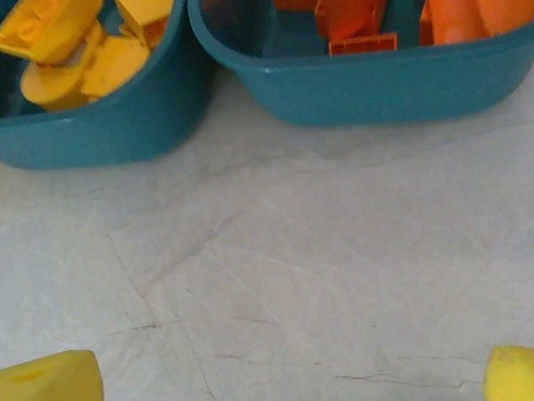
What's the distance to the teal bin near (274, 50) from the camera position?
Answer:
0.268 m.
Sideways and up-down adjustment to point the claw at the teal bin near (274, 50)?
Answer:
Left 0.008 m, then up 0.030 m.
